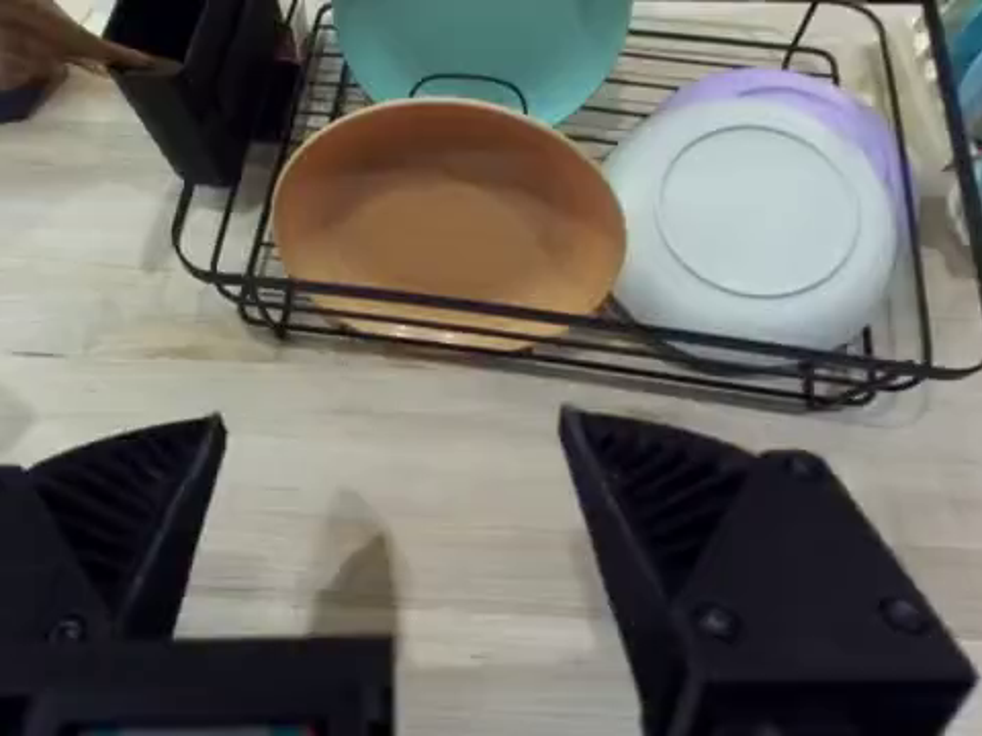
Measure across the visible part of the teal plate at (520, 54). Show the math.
Actual size ≈ 16.6 cm
Edge pixels: (348, 62), (614, 62)
Size in the image = 614 − 348 = 266 px
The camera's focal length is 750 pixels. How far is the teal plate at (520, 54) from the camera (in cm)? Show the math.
Depth = focal length × actual size ÷ size in the image = 750 × 16.6 ÷ 266 = 46.8 cm
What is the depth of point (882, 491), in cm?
41.6
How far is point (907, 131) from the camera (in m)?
0.520
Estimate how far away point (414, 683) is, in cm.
38.0
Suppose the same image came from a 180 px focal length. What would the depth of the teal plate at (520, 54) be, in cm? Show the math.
Depth = focal length × actual size ÷ size in the image = 180 × 16.6 ÷ 266 = 11.2 cm
